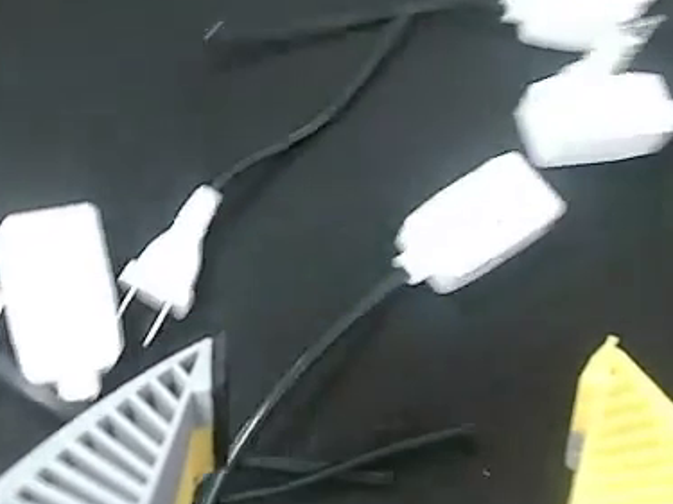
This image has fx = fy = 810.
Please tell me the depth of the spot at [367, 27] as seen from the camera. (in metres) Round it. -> Somewhere near 0.33 metres.
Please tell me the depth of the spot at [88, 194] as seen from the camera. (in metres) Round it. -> Somewhere near 0.28 metres.
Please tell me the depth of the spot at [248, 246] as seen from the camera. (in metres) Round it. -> Somewhere near 0.28 metres.
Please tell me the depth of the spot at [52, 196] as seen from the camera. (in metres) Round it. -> Somewhere near 0.27 metres.
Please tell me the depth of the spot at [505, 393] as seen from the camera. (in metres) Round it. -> Somewhere near 0.27 metres.
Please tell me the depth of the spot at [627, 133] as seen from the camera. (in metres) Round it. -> Somewhere near 0.31 metres.
